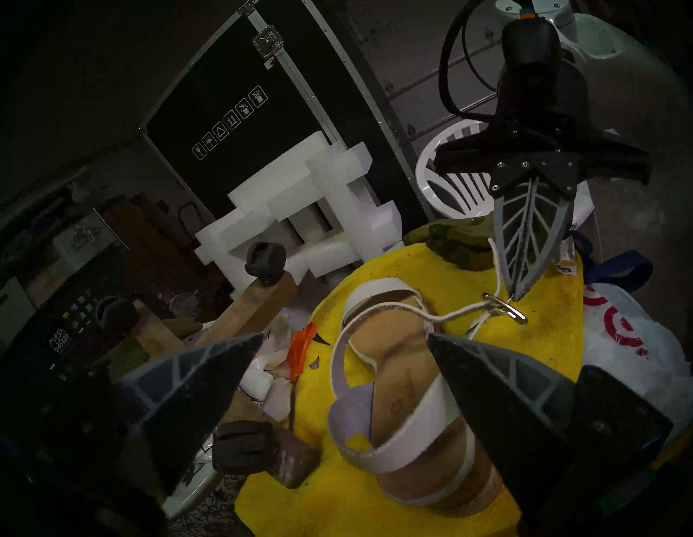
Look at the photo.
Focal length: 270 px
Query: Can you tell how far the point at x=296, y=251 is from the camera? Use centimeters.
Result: 122.7
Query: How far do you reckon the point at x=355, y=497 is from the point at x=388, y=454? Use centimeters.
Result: 11.8
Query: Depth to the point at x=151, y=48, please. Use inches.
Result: 81.6
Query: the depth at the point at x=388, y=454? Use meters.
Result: 0.098
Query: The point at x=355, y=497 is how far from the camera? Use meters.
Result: 0.170
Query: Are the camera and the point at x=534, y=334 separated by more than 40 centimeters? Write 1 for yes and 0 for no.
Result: 0
